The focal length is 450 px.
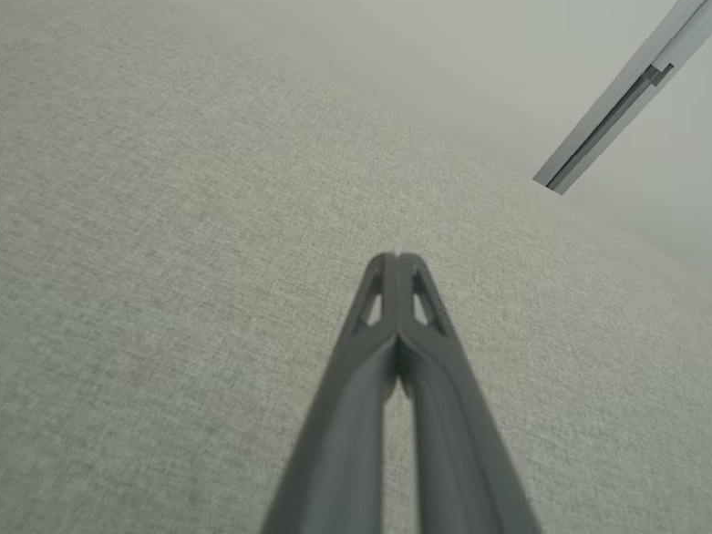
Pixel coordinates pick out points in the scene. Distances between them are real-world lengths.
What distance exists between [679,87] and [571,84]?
6.17 inches

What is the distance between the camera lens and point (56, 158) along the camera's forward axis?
0.208m

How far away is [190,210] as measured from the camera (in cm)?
21.8

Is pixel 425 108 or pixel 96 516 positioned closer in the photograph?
pixel 96 516

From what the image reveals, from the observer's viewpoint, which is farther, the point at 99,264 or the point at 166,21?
the point at 166,21

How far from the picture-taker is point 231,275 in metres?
0.202

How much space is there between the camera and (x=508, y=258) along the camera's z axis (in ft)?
0.948

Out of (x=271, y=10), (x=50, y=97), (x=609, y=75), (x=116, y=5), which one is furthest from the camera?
(x=271, y=10)

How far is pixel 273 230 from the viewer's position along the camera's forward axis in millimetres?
228

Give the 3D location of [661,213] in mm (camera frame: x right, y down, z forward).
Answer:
(531, -92, 714)

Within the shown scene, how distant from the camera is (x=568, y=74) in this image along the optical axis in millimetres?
613

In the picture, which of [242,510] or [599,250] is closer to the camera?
[242,510]

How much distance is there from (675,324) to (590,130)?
44.4 centimetres

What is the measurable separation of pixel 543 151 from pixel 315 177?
0.558 meters

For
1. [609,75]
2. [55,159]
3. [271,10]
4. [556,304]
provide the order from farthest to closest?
[271,10], [609,75], [556,304], [55,159]

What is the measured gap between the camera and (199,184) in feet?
0.755

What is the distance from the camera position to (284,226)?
9.16 inches

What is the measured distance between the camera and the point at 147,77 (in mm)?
277

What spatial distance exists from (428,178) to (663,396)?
21.0cm

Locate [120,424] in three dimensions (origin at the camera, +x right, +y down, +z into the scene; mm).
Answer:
(-74, 50, 154)

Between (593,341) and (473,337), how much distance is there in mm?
94

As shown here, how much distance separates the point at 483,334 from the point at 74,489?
17.7 cm

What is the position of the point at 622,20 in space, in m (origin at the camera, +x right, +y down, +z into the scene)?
(0.366, -0.341, 0.551)
